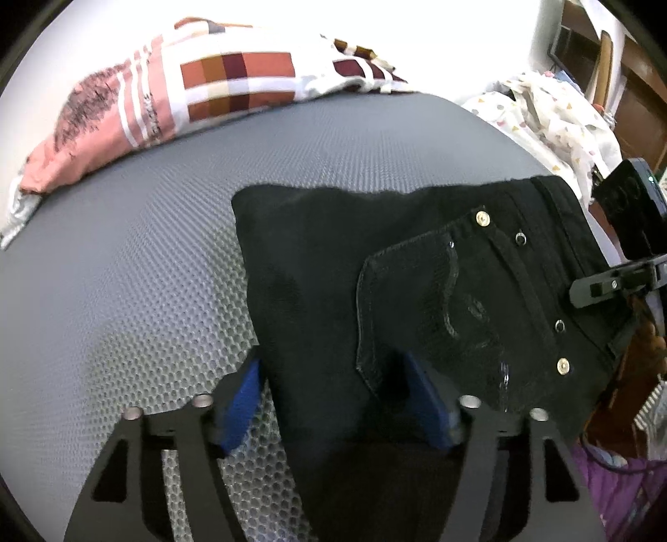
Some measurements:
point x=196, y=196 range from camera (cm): 20.9
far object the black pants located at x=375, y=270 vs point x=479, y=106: point x=479, y=106
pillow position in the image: x=188, y=91
